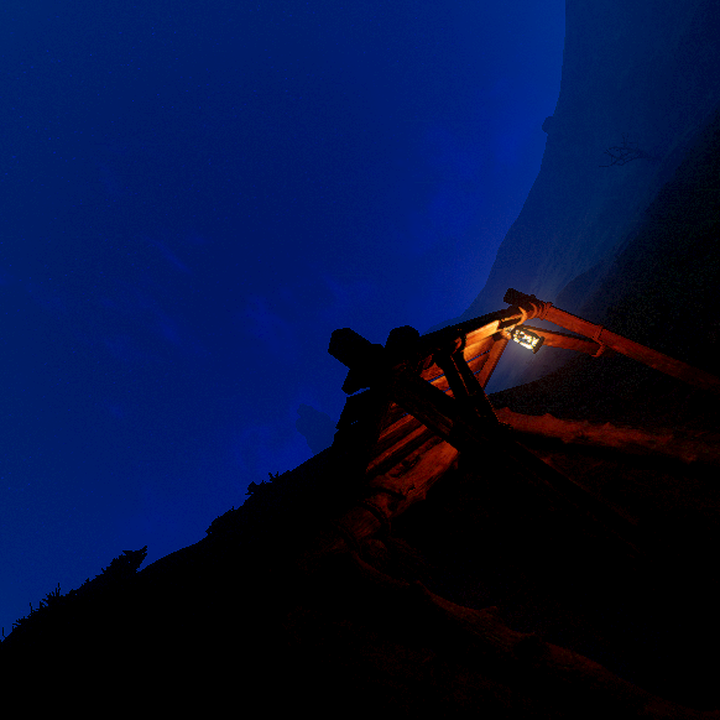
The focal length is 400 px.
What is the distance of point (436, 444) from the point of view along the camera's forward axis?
6.81 m

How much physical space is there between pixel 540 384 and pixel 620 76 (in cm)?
6924

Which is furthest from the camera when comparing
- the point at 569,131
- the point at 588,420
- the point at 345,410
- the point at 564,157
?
the point at 564,157

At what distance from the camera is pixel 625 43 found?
2215 inches

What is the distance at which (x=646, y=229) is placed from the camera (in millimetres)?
30237

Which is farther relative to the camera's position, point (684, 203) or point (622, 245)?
point (622, 245)

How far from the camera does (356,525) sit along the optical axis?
14.7 ft

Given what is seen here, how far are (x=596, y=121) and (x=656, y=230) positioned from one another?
53979 mm

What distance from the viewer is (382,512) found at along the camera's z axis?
467 cm

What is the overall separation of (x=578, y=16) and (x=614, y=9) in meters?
12.8

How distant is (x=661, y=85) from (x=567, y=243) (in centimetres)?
3192

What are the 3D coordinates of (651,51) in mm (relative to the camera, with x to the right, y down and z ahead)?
(36992, -38865, 50233)

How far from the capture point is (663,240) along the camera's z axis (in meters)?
20.0

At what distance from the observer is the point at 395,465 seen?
5913mm

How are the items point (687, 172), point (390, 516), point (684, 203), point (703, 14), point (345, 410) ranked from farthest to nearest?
point (703, 14), point (687, 172), point (684, 203), point (390, 516), point (345, 410)

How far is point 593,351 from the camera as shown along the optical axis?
6349mm

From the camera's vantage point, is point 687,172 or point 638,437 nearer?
point 638,437

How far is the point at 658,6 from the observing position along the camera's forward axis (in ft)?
162

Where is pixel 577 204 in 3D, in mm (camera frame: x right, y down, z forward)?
(42731, -30108, 77596)

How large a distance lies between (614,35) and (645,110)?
21.4 meters

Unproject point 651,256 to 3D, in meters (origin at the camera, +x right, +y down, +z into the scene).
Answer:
(15.75, -5.48, 21.27)

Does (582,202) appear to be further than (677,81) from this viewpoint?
Yes

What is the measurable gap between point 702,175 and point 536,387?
19283 mm
